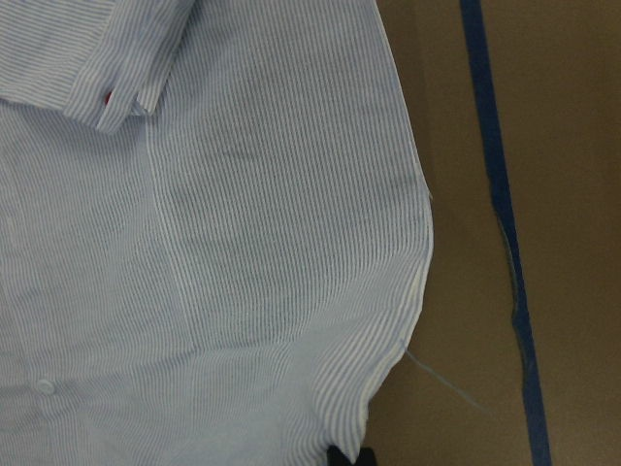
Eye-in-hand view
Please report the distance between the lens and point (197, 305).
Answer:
27.1 cm from the camera.
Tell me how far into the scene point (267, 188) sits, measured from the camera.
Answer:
25.5 cm.
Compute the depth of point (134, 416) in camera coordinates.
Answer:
Looks like 28.9 cm.
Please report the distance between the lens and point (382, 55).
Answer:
Roughly 23.0 cm from the viewpoint.
